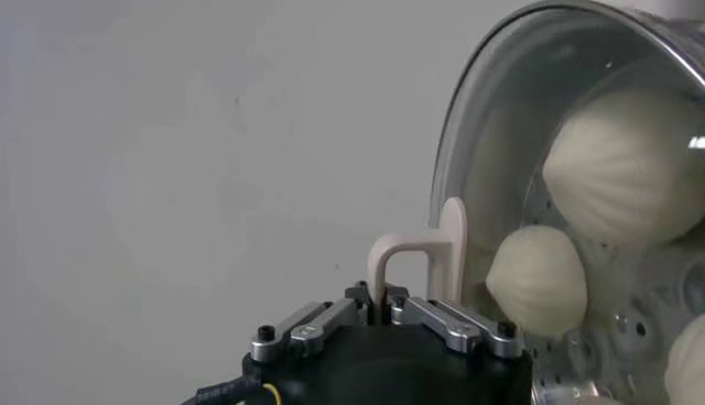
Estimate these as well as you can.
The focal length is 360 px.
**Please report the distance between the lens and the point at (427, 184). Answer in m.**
0.504 metres.

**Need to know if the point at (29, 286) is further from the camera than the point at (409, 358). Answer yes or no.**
Yes.

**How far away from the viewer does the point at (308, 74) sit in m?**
0.480 metres.

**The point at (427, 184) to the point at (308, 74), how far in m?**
0.219 metres.

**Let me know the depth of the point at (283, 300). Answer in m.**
0.534 metres.

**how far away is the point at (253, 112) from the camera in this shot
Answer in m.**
0.489 metres.

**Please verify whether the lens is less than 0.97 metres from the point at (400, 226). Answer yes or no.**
Yes.

